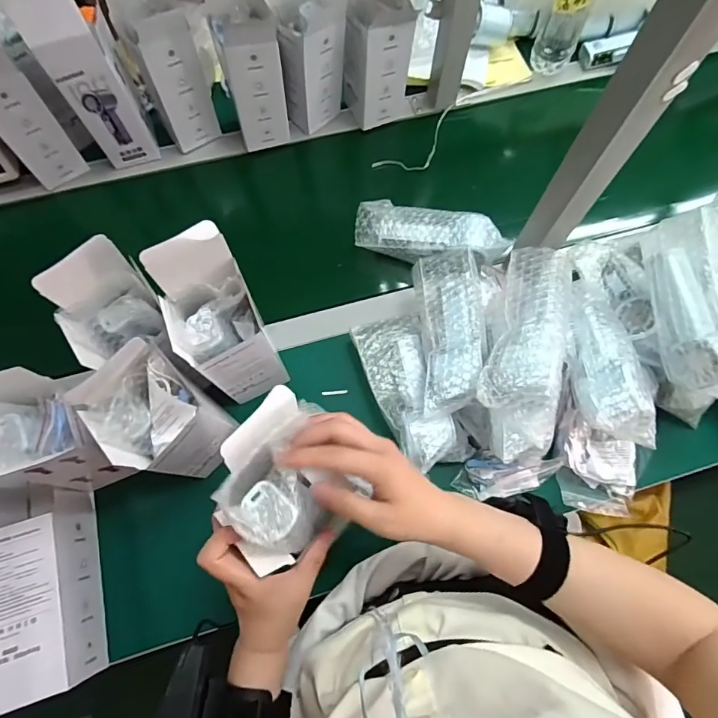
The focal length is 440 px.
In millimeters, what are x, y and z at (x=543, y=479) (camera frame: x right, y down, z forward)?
(223, 145, 532)

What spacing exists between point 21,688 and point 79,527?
14.1cm

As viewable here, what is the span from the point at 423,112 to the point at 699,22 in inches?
19.45

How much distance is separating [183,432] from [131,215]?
24.30 inches

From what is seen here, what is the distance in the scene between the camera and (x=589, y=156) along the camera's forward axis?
0.419m

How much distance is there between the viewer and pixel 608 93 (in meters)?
0.373

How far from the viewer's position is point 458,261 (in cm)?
53.8

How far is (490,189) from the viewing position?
101.3 centimetres

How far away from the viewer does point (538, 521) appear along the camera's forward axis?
1.130 ft

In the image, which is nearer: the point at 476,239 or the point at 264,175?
the point at 476,239

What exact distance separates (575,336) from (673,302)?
10.0 cm

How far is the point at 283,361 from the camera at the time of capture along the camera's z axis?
0.587 m

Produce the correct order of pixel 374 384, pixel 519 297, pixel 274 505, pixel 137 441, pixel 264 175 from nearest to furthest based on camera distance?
1. pixel 274 505
2. pixel 137 441
3. pixel 519 297
4. pixel 374 384
5. pixel 264 175

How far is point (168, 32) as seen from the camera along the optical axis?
0.555 m

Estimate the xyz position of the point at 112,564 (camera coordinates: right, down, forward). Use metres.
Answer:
(-0.283, 0.236, 0.508)

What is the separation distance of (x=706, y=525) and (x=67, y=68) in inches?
70.24

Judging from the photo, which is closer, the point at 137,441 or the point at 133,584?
the point at 137,441

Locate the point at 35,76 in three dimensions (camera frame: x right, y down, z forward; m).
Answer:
(-0.438, -0.382, 0.597)

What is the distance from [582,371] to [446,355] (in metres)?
0.152

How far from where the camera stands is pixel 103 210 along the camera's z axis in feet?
2.648

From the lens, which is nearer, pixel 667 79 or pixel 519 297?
pixel 667 79

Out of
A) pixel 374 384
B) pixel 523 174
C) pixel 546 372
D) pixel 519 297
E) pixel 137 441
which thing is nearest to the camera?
pixel 137 441

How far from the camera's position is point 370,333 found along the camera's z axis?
559mm
